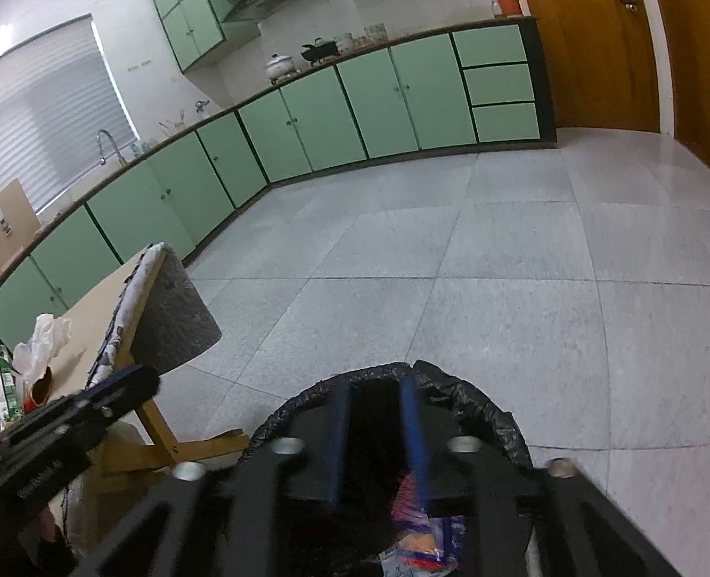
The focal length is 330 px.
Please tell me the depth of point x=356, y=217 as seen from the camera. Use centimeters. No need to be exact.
about 153 cm

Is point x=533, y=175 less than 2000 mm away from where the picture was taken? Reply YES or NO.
YES

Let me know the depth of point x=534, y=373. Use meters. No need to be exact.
about 0.61 m

